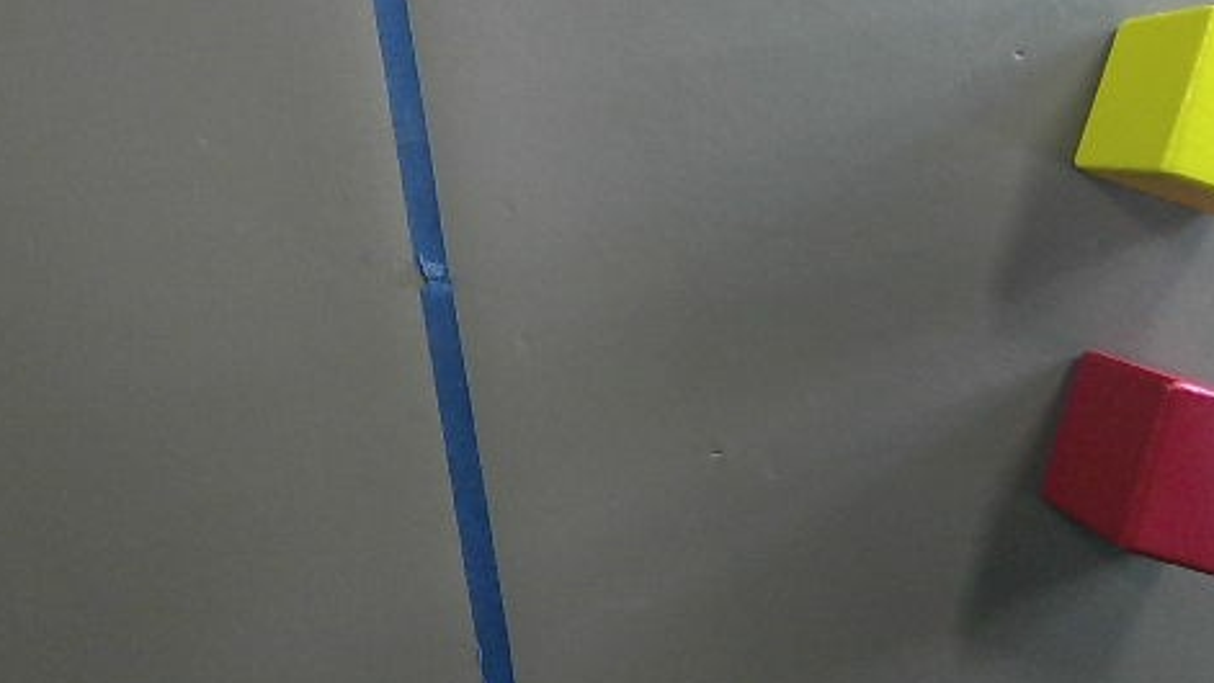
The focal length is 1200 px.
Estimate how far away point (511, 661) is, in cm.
36.5
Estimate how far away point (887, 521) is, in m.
0.370
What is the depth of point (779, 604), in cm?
36.9
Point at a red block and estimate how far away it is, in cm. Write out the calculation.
Pixel: (1186, 470)
Edge pixels: (1156, 558), (1208, 385)
Apparent size = sqrt((1208 - 1156)^2 + (558 - 385)^2) = 181 px
Real size ≈ 4.9 cm
Distance = focal length * real size / apparent size = 1200 * 4.9 / 181 = 32.5 cm
